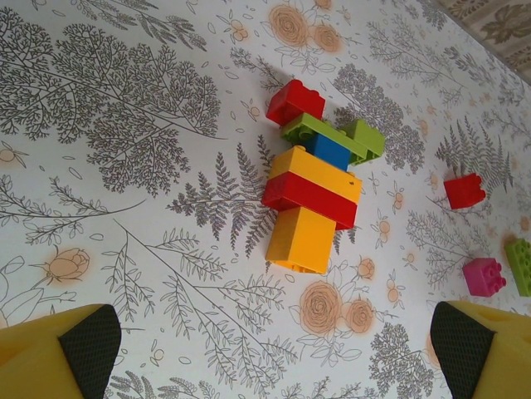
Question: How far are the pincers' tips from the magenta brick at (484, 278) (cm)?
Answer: 32.1

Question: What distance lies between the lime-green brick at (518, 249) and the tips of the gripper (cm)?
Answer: 41.5

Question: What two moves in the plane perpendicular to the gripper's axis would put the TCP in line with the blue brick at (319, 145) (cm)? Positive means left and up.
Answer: [-3.5, 0.4]

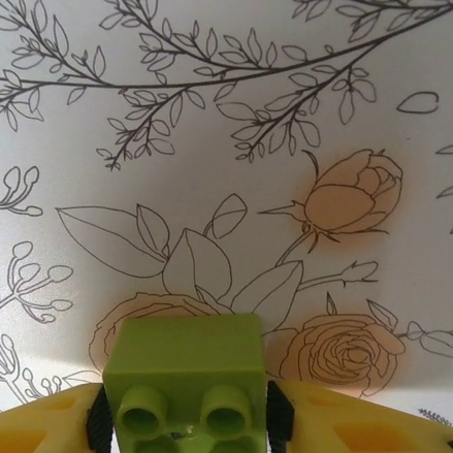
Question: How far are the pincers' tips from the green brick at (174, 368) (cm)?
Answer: 2.0

